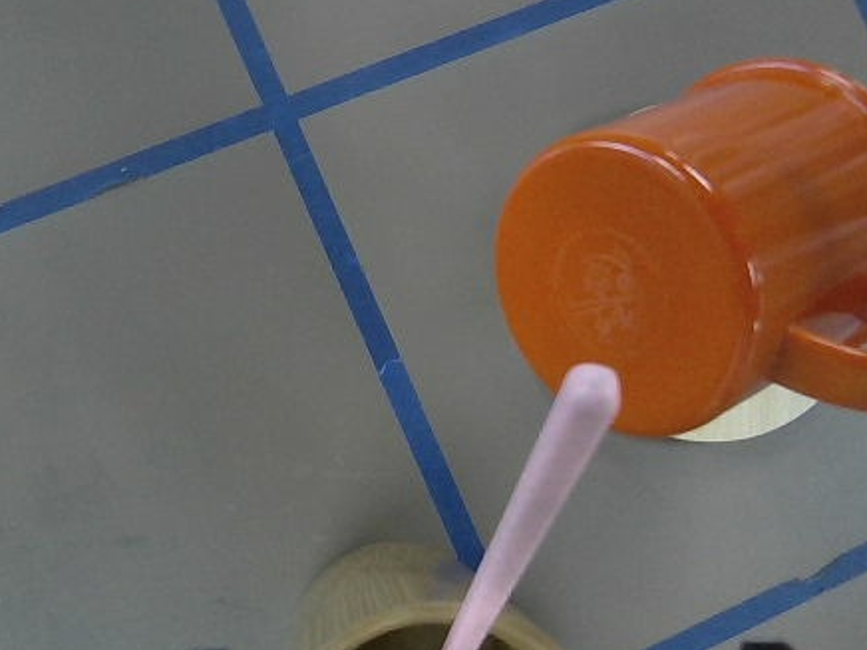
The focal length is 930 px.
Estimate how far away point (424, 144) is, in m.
0.345
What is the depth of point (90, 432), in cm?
32.4
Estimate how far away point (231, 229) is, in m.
0.336
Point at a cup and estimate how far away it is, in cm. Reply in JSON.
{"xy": [718, 243], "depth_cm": 17.0}
